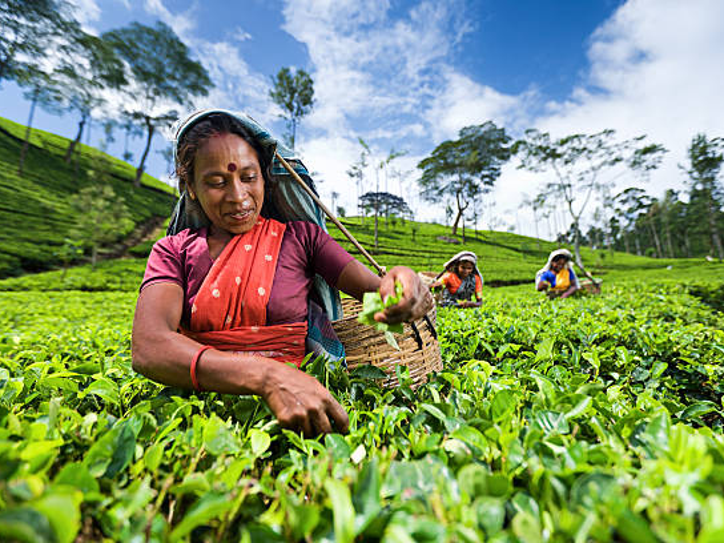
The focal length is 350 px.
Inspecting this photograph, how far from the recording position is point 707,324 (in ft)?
11.2

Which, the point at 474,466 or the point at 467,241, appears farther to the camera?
the point at 467,241

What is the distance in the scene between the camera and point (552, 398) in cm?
96

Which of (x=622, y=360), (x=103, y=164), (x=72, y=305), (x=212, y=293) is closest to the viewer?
(x=212, y=293)

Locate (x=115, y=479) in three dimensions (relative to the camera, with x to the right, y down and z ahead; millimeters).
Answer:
(-492, 414, 672)

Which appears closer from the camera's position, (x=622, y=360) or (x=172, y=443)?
(x=172, y=443)

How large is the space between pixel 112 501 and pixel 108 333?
3138mm

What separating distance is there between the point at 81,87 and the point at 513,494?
4864 cm

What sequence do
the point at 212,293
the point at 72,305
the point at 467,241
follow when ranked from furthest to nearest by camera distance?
the point at 467,241, the point at 72,305, the point at 212,293

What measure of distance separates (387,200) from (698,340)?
44009 mm

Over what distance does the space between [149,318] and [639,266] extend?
39.7 metres

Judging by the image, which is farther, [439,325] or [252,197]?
[439,325]

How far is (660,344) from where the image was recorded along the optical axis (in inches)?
76.7

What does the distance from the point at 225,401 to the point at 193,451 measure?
14.4 inches

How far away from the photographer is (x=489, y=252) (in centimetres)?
3491

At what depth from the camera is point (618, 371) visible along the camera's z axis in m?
1.74

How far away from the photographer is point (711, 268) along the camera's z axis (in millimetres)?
19519

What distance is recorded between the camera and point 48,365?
1324 millimetres

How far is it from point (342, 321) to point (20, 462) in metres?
1.16

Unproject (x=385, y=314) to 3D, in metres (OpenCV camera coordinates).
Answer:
(0.07, 0.13, 1.04)

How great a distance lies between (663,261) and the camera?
108ft

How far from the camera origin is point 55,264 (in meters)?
17.0

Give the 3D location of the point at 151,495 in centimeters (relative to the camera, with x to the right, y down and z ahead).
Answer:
(-36, 38, 58)
